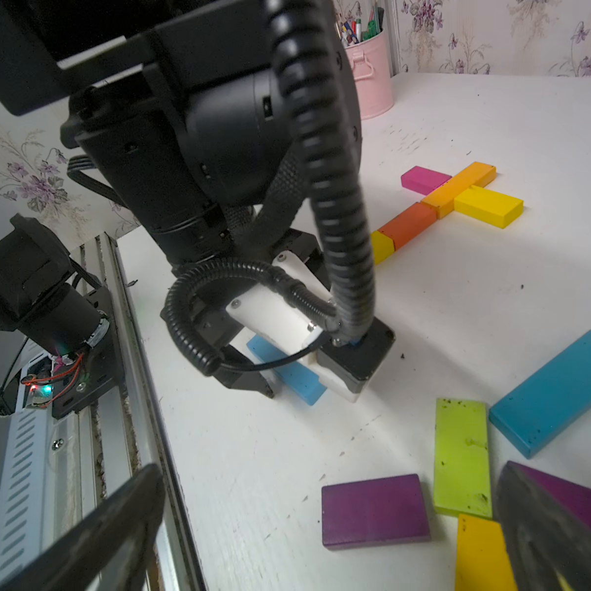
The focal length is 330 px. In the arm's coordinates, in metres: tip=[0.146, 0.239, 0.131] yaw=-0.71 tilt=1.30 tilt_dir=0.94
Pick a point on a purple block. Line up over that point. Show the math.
Purple block: pixel (374, 508)
Where the gripper would land: (391, 574)
Offset right in the image ~ -0.004 m
Offset up in the image ~ 0.026 m
Image right, in the arm's axes = (cos(yaw), sin(yaw)) = (cos(-0.71), sin(-0.71)) = (0.758, -0.652)
Image up, in the arm's axes = (-sin(yaw), cos(yaw)) = (0.652, 0.758)
Move = offset right * image right + offset up * image up = -0.004 * (0.758, -0.652) + 0.026 * (0.652, 0.758) = (0.014, 0.022) m
Goal = tip + move = (0.146, 0.239) + (0.014, 0.022) = (0.160, 0.261) m
Length of the move = sqrt(0.014**2 + 0.022**2) = 0.026 m
Lined up already (within 0.02 m)? 0.026 >= 0.02, so no
